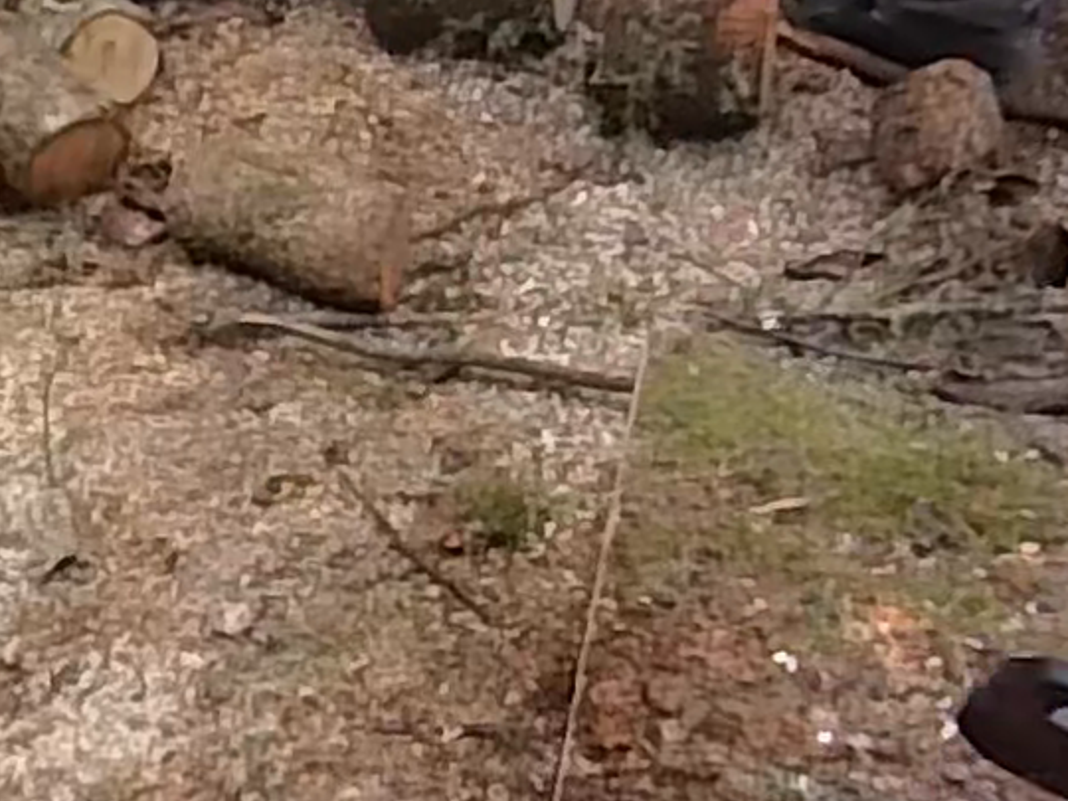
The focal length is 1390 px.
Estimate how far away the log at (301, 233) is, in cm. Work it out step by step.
Opposite edges: (169, 178), (407, 256)
Physical span ≈ 22.9 cm
Span in pixels = √((407 - 169)² + (256 - 178)²) = 250 px
Depth = focal length × physical span / span in pixels = 1390 × 22.9 / 250 = 127.3 cm
